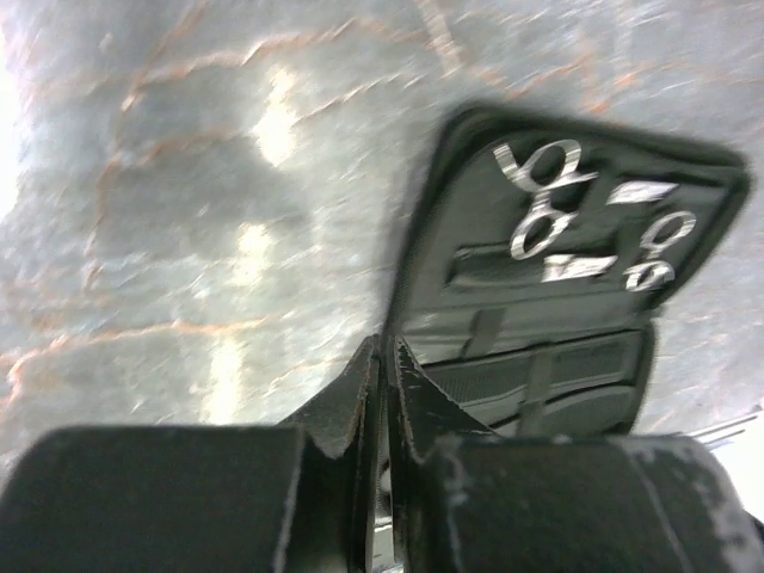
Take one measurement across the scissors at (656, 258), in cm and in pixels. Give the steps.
Physical size ~ 5.2 cm
Edge pixels: (641, 290), (681, 211)
Size in the image = sqrt((681 - 641)**2 + (290 - 211)**2) = 89 px
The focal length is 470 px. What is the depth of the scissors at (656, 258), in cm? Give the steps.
Distance = focal length * physical size / size in the image = 470 * 5.2 / 89 = 27.5 cm
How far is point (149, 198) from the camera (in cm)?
14.0
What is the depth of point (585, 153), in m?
0.200
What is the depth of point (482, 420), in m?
0.267
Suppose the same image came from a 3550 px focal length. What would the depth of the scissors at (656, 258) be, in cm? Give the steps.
Distance = focal length * physical size / size in the image = 3550 * 5.2 / 89 = 207.4 cm
